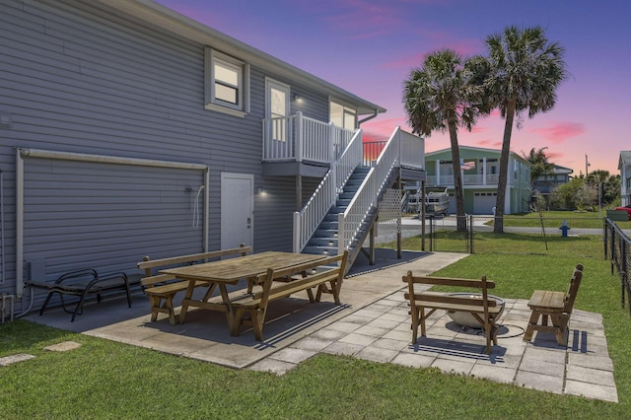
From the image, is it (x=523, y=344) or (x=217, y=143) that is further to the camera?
(x=217, y=143)

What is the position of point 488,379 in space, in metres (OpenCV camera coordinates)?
(1.60, 1.57, 4.27)

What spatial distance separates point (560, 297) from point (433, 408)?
308 cm

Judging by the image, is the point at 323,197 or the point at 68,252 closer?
the point at 68,252

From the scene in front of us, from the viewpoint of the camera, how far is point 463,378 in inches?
168

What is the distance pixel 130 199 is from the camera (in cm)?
838

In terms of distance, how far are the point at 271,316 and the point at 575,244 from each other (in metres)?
15.3

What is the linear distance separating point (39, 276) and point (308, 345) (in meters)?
4.37

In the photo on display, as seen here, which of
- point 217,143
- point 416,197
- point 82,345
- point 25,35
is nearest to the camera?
point 82,345

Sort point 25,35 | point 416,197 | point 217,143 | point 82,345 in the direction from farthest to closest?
point 416,197
point 217,143
point 25,35
point 82,345

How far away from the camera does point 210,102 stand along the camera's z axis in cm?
988

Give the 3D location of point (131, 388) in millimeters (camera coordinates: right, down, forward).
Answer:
(-1598, 1555, 4000)

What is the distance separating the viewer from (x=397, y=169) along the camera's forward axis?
13.6 meters

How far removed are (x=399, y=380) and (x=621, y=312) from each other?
4589 millimetres

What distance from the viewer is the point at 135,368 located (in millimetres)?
4500

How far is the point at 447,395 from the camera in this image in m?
3.87

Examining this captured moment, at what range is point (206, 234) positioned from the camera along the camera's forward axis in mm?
9883

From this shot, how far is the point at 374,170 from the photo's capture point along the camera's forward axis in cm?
1185

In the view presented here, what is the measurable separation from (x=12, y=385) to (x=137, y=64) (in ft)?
20.1

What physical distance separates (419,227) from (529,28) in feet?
38.4

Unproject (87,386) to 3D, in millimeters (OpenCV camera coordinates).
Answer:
(-1997, 1548, 4027)

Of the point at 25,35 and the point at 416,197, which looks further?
the point at 416,197

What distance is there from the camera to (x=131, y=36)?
8.30 m
